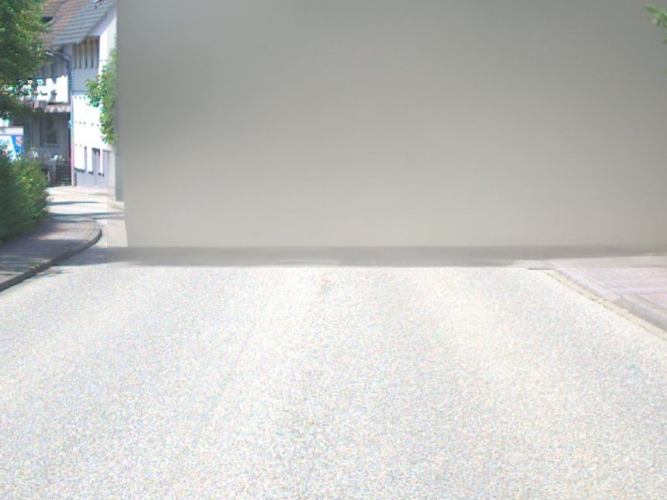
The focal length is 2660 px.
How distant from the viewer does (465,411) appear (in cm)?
1632

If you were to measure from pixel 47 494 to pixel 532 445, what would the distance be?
313 cm

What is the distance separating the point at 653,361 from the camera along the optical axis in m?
20.2

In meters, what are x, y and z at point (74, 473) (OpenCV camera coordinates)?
(-1.29, 1.11, 13.22)

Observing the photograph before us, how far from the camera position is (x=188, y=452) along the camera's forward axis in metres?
14.1

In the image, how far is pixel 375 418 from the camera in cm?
1577

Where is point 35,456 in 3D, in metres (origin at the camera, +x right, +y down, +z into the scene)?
(-1.58, 1.09, 14.09)

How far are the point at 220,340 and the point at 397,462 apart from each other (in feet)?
28.8

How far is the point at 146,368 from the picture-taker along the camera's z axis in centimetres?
1958

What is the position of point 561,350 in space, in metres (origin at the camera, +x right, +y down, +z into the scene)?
(1.78, 0.78, 21.01)

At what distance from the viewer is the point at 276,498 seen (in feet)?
39.6

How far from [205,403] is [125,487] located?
13.5 ft

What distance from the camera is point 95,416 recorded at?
53.5 ft

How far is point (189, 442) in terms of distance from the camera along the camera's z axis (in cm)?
1451

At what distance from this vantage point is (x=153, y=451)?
46.3ft
